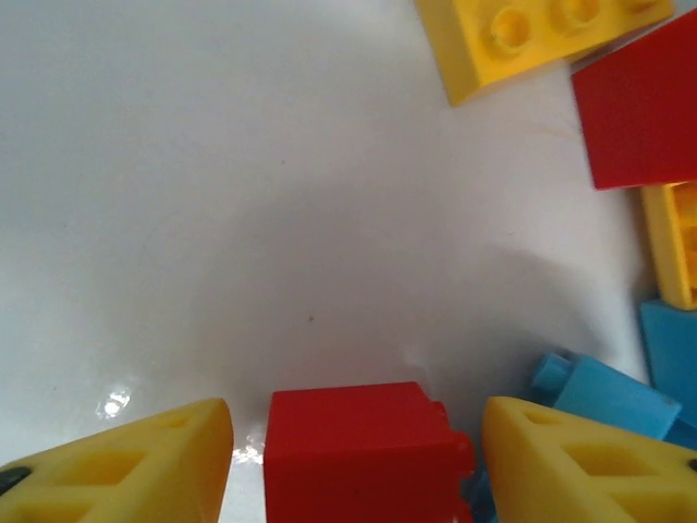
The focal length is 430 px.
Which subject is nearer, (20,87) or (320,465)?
(320,465)

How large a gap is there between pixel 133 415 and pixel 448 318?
0.084 metres

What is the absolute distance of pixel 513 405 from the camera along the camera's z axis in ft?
0.276

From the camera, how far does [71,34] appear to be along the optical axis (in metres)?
0.098

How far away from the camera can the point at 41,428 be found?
0.344 feet

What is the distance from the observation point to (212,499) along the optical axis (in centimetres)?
8.4

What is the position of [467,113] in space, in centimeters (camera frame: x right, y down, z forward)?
(3.1, -3.8, 11.0)

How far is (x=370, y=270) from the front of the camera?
0.363 feet

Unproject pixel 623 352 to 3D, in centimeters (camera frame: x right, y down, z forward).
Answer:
(7.8, 2.6, 12.1)

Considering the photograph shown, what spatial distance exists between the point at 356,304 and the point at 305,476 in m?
0.045

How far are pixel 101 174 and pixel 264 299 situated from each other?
0.160 feet

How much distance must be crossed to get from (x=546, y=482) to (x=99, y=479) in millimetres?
72

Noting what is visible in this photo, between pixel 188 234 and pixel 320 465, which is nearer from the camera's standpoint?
pixel 320 465

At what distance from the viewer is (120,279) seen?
0.341ft

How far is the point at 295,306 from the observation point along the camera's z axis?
0.109 metres

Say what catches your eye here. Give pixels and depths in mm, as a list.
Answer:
- table [218,218]: 105 mm
- red lego [365,458]: 78 mm
- blue lego [610,398]: 88 mm

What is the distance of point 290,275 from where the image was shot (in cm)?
10.8
